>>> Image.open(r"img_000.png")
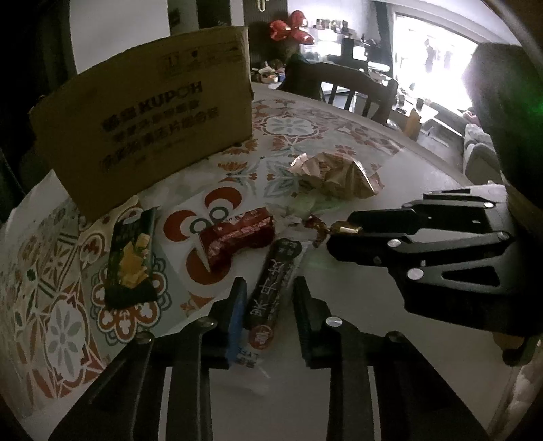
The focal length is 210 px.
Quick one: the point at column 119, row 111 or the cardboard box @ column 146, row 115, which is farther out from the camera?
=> Probably the cardboard box @ column 146, row 115.
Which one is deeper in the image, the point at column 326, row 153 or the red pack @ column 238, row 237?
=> That's the point at column 326, row 153.
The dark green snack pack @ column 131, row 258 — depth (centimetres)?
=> The camera is 13.1 centimetres from the dark green snack pack @ column 131, row 258.
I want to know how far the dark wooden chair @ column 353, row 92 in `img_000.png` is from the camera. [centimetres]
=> Close to 43.4 centimetres.
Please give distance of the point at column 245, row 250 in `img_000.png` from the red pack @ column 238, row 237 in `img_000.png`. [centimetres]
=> Looks like 1.6 centimetres.
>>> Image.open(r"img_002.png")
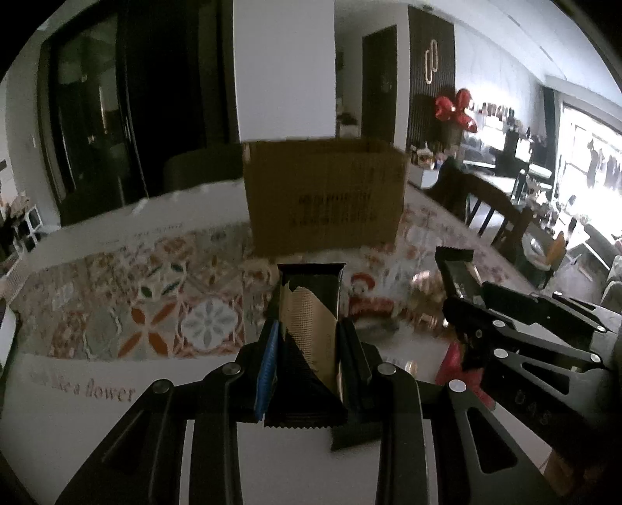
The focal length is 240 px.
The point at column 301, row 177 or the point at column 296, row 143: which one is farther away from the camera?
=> The farther one is the point at column 296, row 143.
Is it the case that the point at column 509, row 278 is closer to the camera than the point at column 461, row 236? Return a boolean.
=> true
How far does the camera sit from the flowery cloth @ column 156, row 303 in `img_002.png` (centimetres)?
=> 28.4 centimetres or so.
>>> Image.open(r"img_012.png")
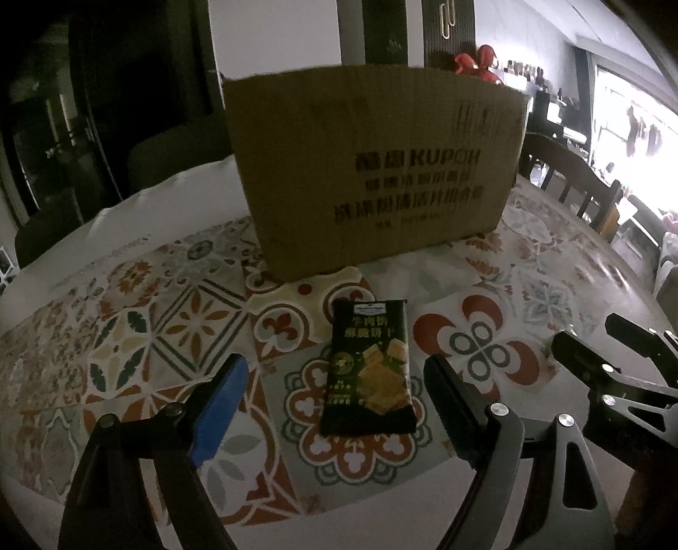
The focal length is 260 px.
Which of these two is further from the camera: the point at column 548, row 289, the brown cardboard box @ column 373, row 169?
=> I think the point at column 548, row 289.
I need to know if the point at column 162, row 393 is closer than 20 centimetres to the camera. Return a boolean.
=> true
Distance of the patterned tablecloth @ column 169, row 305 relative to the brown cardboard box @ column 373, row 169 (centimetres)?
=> My estimate is 19.5 centimetres.
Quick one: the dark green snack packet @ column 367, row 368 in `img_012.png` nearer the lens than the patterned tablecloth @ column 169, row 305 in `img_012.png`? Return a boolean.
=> true
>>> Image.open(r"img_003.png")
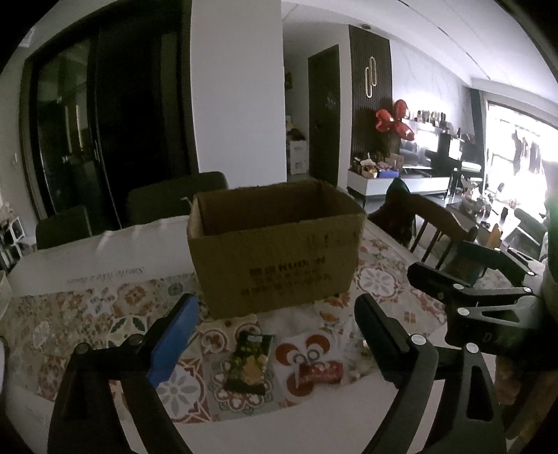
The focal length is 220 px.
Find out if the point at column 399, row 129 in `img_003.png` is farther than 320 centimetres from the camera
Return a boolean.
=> false
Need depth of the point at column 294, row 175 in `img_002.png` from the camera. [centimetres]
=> Close to 28.1 centimetres.
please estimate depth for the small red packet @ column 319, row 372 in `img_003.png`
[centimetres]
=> I'd say 21.2 centimetres.
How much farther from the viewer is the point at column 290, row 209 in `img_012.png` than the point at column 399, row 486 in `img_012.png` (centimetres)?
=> The point at column 290, row 209 in `img_012.png` sits 5.3 centimetres further back.
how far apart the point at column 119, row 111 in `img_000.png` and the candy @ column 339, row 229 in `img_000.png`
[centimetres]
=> About 20.6 centimetres, straight-line.
